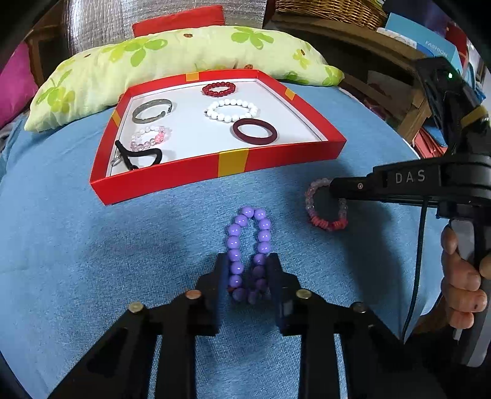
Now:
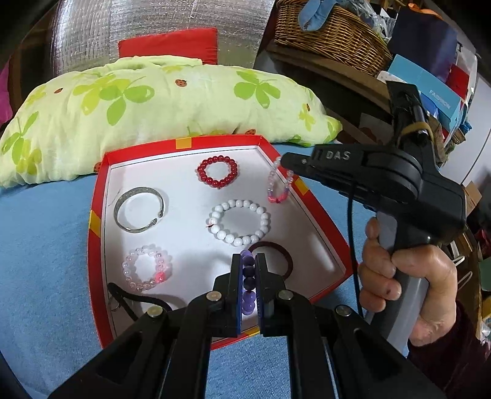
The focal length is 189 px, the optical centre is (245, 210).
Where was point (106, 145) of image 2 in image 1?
[130, 81]
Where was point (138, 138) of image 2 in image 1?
[155, 75]
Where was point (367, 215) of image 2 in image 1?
[364, 130]
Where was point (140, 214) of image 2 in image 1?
[153, 112]
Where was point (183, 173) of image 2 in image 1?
[191, 93]
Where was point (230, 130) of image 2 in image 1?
[230, 65]
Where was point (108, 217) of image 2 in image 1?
[127, 120]
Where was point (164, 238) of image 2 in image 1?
[168, 122]
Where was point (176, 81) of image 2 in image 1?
[184, 35]
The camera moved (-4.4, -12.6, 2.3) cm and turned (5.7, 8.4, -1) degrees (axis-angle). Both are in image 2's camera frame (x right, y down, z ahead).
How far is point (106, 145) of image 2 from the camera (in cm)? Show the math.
Same point in image 1: (130, 81)
Lens distortion: too large to triangulate
Depth by eye: about 20.3 cm
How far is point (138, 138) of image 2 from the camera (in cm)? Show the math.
Same point in image 1: (155, 75)
Lens distortion: too large to triangulate
Depth by eye: about 22.8 cm
